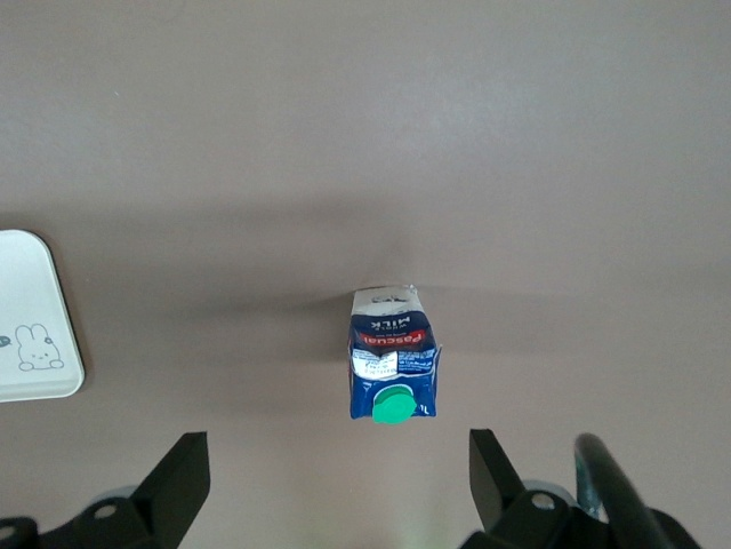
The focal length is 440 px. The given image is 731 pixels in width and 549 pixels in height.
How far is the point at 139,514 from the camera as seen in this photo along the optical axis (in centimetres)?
10.9

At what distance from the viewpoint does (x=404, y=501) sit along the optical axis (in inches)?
24.34

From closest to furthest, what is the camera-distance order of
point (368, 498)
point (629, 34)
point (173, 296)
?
point (629, 34) < point (173, 296) < point (368, 498)

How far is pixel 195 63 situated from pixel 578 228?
0.460 meters

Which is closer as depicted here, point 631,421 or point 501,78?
point 501,78

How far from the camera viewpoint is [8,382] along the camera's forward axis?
1.887 ft

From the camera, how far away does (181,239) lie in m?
0.523

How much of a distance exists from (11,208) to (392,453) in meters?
0.560

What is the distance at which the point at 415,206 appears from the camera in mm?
504

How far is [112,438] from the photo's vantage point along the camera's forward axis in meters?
0.604

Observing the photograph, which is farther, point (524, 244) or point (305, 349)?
point (305, 349)

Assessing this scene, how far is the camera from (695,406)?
0.563 m

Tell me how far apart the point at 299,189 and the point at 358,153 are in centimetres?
7.7

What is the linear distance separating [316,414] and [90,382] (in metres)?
0.302

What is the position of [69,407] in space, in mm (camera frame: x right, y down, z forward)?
(-405, 178, 592)

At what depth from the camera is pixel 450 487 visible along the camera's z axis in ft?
2.000

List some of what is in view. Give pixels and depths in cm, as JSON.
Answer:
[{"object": "milk", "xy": [393, 366], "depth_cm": 33.5}, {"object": "tray", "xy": [35, 319], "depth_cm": 54.9}]

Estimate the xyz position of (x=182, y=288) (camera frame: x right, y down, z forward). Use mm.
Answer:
(-228, 15, 540)
